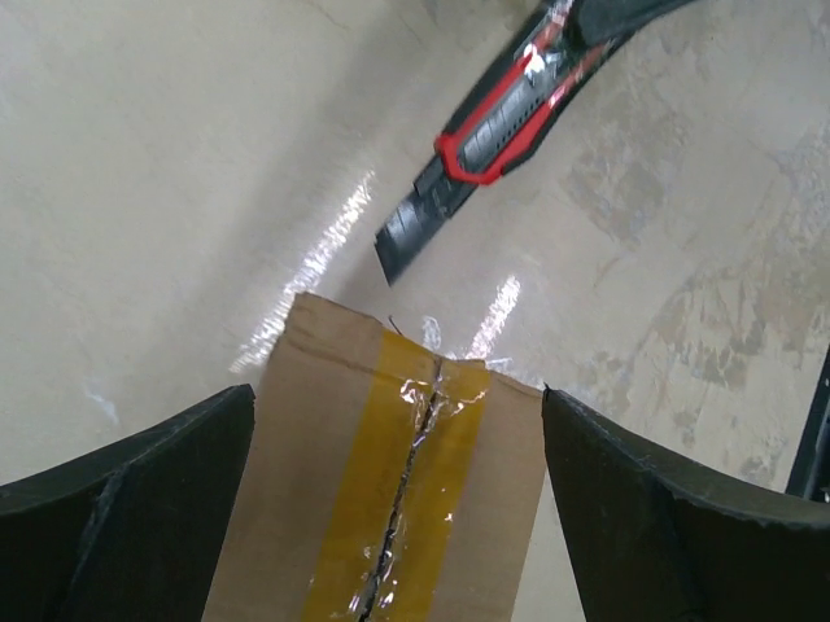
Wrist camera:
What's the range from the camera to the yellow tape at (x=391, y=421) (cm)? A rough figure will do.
approx. 18 cm
